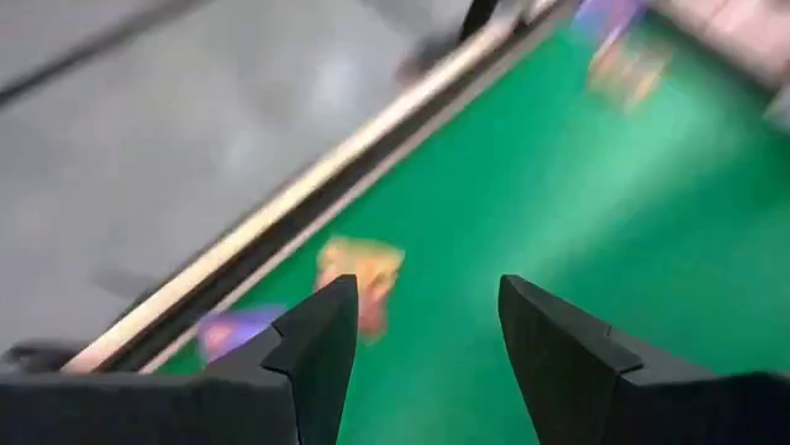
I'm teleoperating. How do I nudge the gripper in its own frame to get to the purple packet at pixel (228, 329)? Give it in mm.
It's 154 millimetres to the left, 142 millimetres down and 191 millimetres forward in the gripper's frame.

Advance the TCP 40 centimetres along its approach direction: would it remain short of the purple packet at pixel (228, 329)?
no

